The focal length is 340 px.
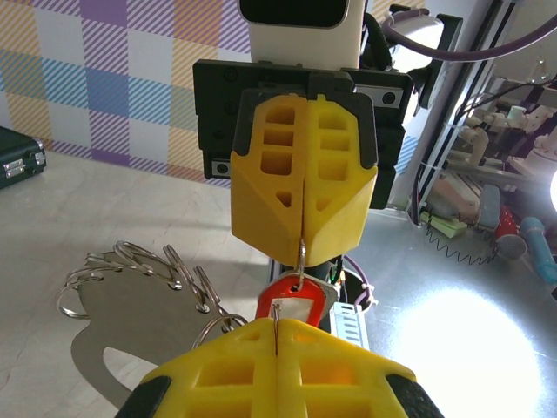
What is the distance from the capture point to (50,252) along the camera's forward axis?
466 mm

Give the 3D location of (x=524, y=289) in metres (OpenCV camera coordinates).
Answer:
(0.449, 0.142, 0.605)

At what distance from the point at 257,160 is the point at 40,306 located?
407 mm

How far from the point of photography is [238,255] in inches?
21.25

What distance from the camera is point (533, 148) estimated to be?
1.14 metres

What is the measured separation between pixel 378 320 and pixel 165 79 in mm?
595

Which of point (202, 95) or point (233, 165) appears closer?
point (233, 165)

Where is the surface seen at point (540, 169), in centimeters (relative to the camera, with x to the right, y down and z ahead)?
(86.4, -13.2, 109.2)

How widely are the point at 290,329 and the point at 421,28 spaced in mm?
416

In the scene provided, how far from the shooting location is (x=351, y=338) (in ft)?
1.46

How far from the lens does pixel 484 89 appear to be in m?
0.63

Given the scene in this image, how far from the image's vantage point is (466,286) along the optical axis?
0.58 meters

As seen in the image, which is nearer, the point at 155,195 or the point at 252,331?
the point at 252,331

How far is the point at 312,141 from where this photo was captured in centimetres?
11.8

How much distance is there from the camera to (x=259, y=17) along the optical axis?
134 mm

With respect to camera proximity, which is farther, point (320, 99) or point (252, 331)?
point (320, 99)

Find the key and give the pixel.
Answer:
[297,300]

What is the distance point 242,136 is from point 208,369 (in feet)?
0.25
